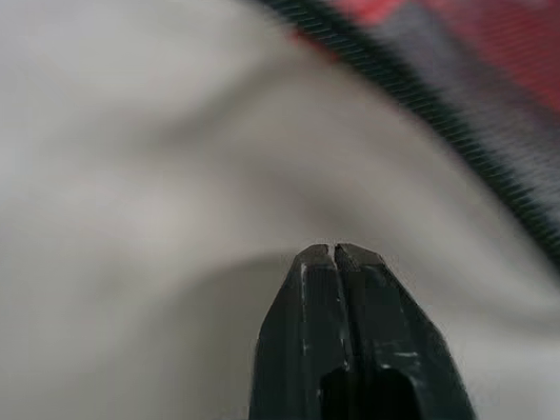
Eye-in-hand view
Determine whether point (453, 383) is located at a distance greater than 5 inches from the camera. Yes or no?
No
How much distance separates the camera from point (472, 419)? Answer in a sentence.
The depth is 2.2 inches.
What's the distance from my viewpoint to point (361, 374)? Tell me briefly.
Looks like 2.4 inches.
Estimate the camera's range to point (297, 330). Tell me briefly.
Depth: 2.5 inches.
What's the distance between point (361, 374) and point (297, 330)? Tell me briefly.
Looks like 0.5 inches.
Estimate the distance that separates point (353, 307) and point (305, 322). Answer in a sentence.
They're about 0.3 inches apart.
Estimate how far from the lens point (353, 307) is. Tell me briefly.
Around 2.7 inches.
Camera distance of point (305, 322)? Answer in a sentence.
The camera is 2.5 inches from point (305, 322).
